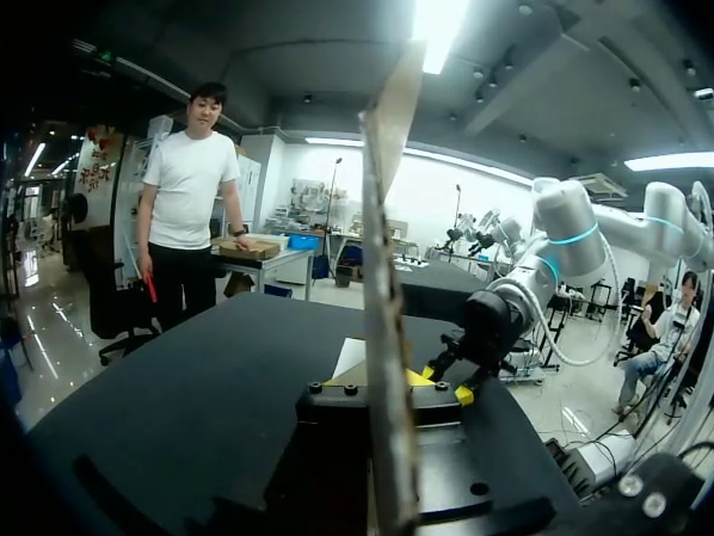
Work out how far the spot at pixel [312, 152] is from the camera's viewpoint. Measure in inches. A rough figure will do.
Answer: Around 181 inches.
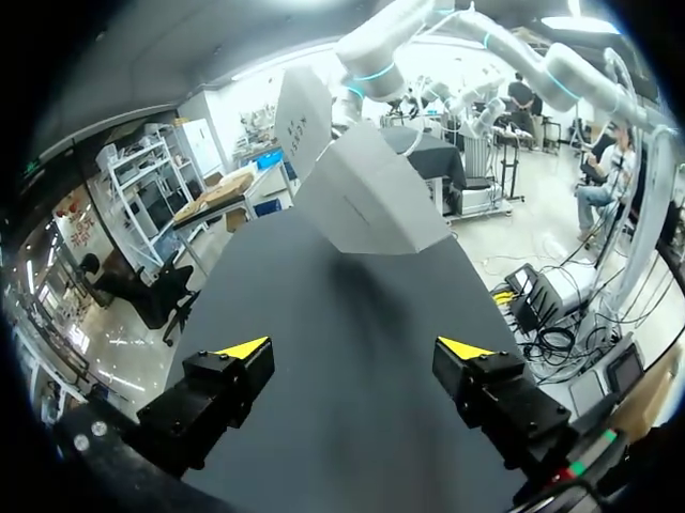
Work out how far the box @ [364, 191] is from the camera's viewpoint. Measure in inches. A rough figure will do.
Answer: Around 8 inches.
